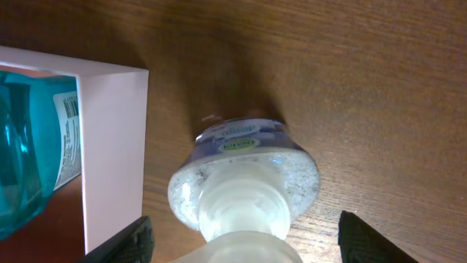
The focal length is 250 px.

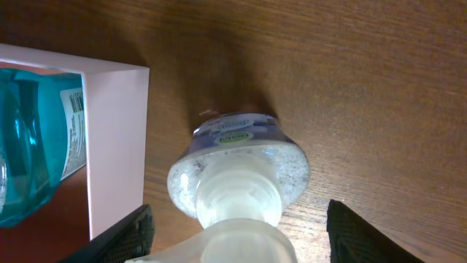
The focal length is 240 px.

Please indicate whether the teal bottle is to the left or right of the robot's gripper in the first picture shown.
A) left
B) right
A
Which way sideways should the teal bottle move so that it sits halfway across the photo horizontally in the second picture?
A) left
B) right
B
